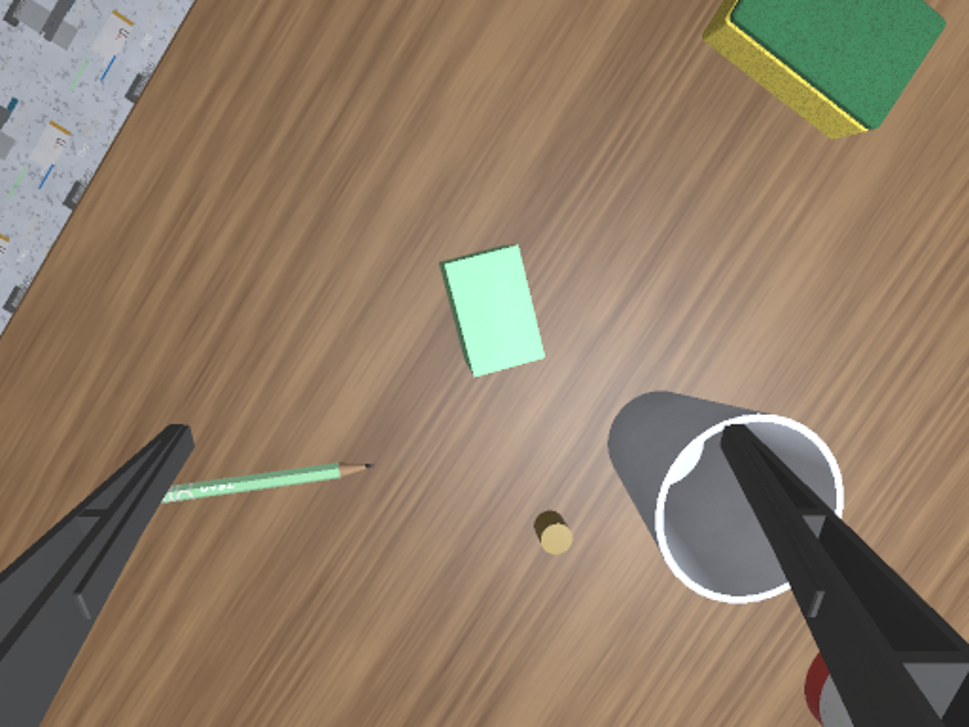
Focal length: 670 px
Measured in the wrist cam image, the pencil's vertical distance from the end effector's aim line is 139 mm down.
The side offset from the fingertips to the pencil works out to 104 mm left.
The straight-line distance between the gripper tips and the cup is 252 mm.
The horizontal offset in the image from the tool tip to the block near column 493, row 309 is 10 mm right.
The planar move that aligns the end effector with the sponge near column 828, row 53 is 164 mm right and 48 mm up.
